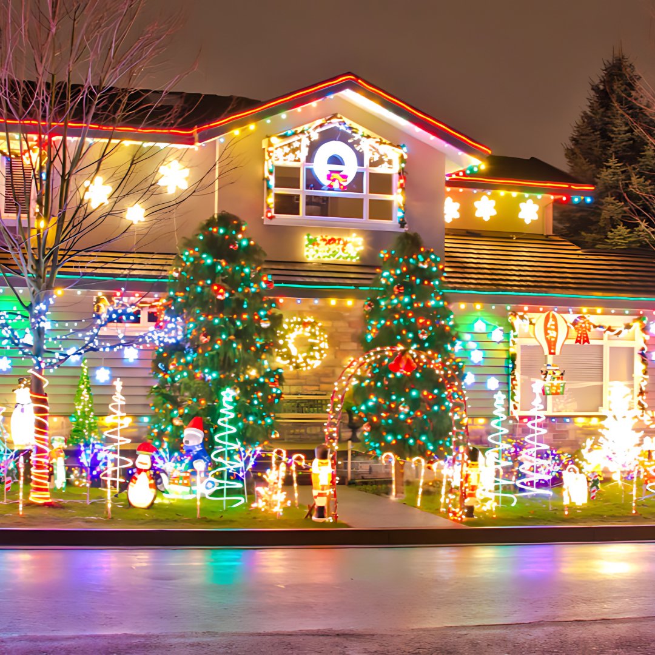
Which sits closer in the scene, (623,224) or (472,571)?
(472,571)

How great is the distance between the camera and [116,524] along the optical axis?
477 inches

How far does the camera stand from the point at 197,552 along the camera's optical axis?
11188 millimetres

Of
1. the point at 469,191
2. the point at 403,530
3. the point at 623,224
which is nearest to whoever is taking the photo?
the point at 403,530

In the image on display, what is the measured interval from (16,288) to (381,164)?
8.12m

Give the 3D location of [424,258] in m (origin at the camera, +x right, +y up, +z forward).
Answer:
(1.81, 1.30, 16.73)

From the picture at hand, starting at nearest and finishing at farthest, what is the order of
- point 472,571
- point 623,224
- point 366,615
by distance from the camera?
1. point 366,615
2. point 472,571
3. point 623,224

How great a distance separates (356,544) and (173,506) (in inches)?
131

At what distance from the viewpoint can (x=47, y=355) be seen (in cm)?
1780

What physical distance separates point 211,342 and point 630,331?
10360mm

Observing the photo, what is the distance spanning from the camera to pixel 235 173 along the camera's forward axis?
18641 millimetres

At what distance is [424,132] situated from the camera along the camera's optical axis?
19375 mm

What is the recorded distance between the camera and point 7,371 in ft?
57.0

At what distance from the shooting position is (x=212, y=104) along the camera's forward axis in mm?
21641

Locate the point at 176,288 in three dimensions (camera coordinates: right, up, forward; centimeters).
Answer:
(-264, 68, 1566)

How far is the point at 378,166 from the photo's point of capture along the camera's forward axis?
19.7 m

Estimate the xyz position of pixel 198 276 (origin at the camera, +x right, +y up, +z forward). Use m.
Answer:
(-2.22, 0.88, 15.38)

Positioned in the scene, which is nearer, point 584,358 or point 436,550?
point 436,550

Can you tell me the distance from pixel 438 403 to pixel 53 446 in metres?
6.92

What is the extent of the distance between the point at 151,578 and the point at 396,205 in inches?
470

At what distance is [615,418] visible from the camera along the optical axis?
2009 centimetres

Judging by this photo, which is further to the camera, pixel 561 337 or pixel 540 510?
pixel 561 337

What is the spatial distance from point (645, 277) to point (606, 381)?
2.63 metres
